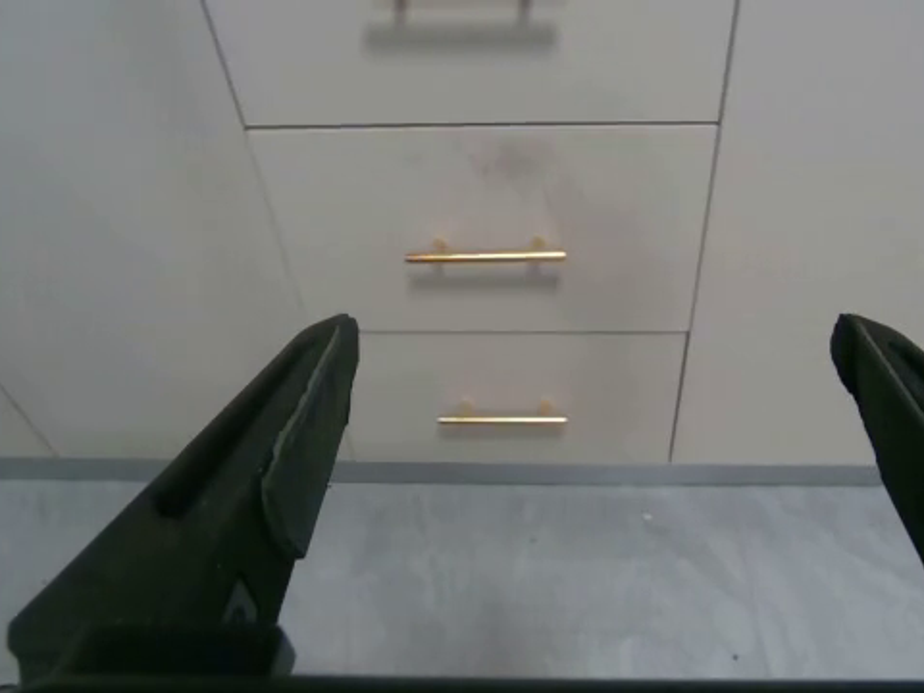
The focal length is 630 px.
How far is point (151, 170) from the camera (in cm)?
57.1
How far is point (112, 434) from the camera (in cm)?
83.8
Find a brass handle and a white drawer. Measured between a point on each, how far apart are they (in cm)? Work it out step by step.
Brass handle: at (538, 253), depth ≈ 62.7 cm
White drawer: at (597, 189), depth ≈ 58.3 cm
Gap in the image plane ≈ 7.7 cm
Depth gap = 62.7 - 58.3 = 4.4 cm
Distance = sqrt(gap in the image plane^2 + depth gap^2) = sqrt(7.7^2 + 4.4^2) = 8.9 cm
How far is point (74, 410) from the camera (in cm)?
80.4
